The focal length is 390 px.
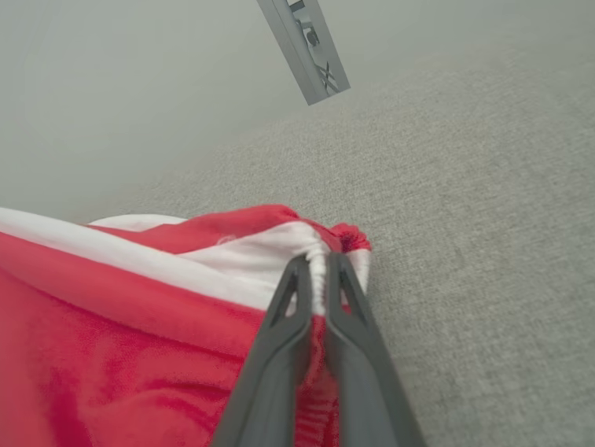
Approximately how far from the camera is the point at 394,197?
0.16 metres

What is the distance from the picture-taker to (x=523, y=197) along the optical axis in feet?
0.43

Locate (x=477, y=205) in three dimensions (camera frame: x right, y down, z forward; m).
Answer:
(0.065, -0.007, 0.137)

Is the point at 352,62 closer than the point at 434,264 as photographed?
No

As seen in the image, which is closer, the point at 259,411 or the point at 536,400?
the point at 259,411

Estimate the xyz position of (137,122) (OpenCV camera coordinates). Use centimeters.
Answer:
(-25.2, -16.0, 62.6)

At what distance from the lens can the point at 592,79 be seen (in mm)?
165

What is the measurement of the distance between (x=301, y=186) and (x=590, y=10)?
8.01 inches

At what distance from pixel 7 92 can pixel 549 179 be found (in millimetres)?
726

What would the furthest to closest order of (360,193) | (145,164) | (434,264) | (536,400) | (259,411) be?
(145,164) → (360,193) → (434,264) → (536,400) → (259,411)

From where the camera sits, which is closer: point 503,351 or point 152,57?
point 503,351

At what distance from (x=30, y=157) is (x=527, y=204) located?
2.481ft

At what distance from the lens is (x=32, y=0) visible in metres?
0.52

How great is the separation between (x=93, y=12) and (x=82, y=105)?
0.462 ft

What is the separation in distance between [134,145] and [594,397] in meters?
0.68

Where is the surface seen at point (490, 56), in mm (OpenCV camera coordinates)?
(115, -100, 229)

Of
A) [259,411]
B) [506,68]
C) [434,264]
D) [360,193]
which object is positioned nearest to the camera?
[259,411]

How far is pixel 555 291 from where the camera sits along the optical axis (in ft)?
0.33

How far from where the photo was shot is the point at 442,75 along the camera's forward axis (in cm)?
23.6

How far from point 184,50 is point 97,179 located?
283 mm

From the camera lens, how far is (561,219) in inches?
4.62

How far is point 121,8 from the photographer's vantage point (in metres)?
0.53

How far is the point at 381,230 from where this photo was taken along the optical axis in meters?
0.15
